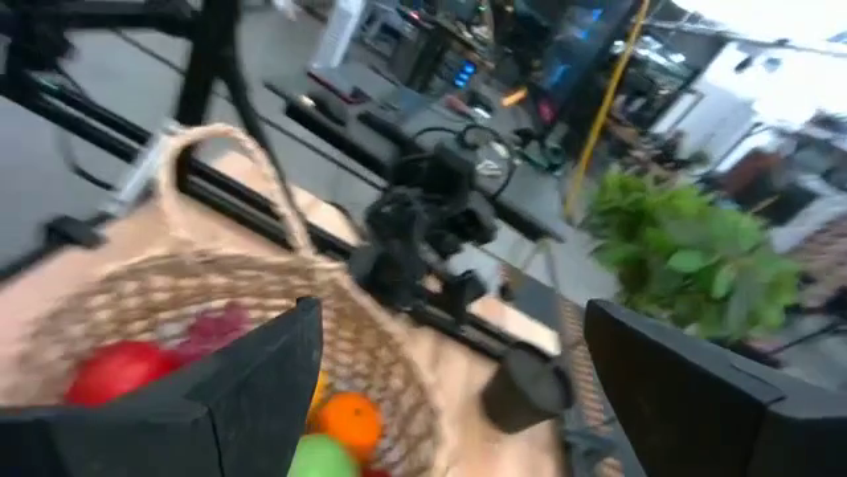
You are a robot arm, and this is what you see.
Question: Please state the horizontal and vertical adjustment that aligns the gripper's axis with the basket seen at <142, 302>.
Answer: left by 0.25 meters; down by 0.12 meters

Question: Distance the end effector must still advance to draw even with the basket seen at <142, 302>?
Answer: 0.22 meters

